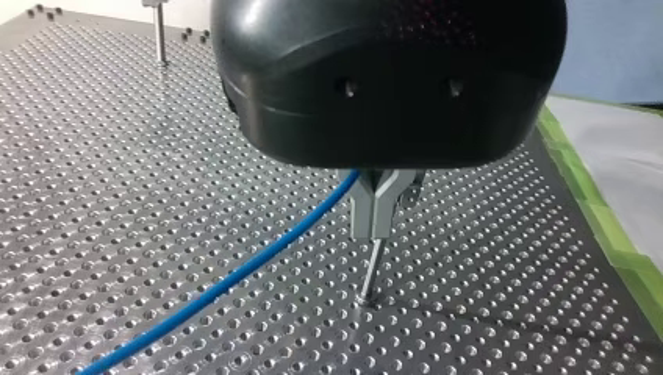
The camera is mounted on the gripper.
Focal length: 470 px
Operator: Tell me the distance from the viewpoint to the surface at column 585, row 32. Report lengths in cm. Roughly is fine. Spell it out.
Robot: Ninety centimetres.
Operator: distance camera the surface at column 584, row 325
Report lengths in cm. Roughly is fine. Spell it out.
Robot: Forty centimetres.
Operator: Of the surface at column 30, row 69 and the thin metal rod at column 372, row 271, which has the smaller depth?
Robot: The thin metal rod at column 372, row 271.
Operator: At what distance from the camera does the surface at column 102, row 253 appear (cm)? Roughly is fine. Spell it out.
Robot: Thirty-eight centimetres.
Operator: is the surface at column 627, row 77 more distant from the lens than the surface at column 82, row 58
(Y/N)
Robot: Y.
